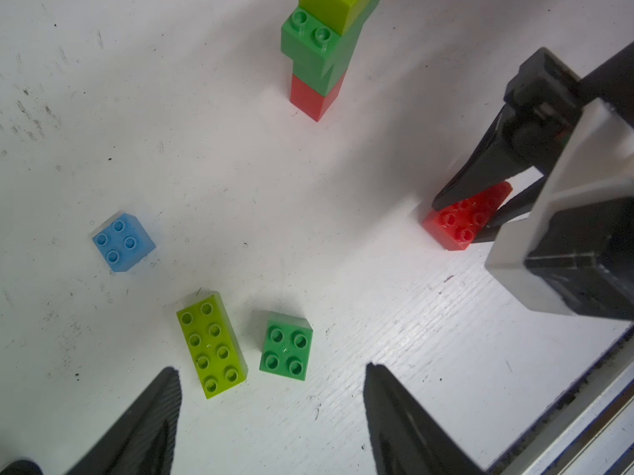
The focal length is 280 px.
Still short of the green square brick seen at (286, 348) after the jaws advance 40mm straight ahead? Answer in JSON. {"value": true}
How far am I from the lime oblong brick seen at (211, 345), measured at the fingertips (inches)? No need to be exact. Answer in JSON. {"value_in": 5}
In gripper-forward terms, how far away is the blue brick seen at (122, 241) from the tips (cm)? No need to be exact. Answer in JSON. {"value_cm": 13}
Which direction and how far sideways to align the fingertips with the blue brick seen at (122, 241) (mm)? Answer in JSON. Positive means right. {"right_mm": -120}
